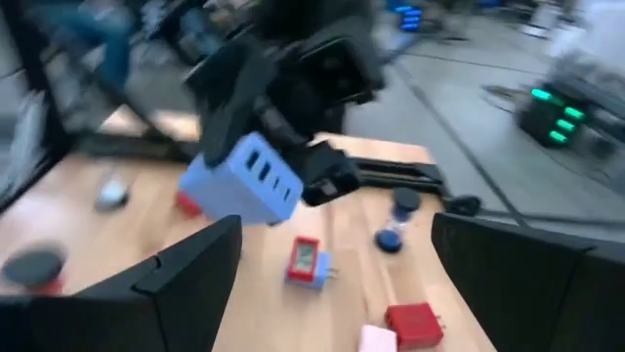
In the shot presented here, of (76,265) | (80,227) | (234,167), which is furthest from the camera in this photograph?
(80,227)

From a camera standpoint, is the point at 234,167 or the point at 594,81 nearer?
the point at 234,167

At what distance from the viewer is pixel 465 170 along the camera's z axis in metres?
2.39

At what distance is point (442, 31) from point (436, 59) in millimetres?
817

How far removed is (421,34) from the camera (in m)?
5.20

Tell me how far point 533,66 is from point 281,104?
5611mm

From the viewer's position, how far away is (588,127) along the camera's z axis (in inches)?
109.64

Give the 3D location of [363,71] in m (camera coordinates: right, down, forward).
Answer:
(0.038, -0.075, 0.227)

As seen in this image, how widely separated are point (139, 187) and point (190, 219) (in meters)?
0.12

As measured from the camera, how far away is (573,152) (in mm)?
2911

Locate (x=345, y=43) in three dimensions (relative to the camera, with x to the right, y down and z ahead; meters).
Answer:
(0.023, -0.090, 0.216)

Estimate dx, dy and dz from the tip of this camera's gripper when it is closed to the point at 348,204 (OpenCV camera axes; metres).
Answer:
(0.057, 0.035, 0.473)

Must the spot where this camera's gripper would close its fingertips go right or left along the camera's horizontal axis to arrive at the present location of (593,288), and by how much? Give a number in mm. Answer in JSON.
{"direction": "right", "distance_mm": 40}

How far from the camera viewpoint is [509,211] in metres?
2.06

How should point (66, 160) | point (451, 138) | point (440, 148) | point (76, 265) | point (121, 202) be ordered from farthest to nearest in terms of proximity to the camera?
1. point (451, 138)
2. point (440, 148)
3. point (66, 160)
4. point (121, 202)
5. point (76, 265)

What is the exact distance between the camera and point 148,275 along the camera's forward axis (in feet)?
0.21

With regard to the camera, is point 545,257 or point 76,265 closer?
point 545,257

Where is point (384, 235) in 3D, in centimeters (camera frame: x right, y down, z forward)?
(11.8, 9.7, 51.4)

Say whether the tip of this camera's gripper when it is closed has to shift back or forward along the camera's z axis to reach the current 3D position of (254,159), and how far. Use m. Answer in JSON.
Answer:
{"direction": "forward", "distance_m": 0.056}

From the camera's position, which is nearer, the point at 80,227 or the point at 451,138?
the point at 80,227

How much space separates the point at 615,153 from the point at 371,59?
11.633ft

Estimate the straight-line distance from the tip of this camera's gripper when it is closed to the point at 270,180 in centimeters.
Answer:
6.9

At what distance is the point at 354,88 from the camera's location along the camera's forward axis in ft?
0.78

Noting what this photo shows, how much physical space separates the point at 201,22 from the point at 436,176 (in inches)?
22.55

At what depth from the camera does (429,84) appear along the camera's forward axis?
387.7cm

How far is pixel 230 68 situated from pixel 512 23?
274.85 inches

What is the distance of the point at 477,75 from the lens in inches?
174.47
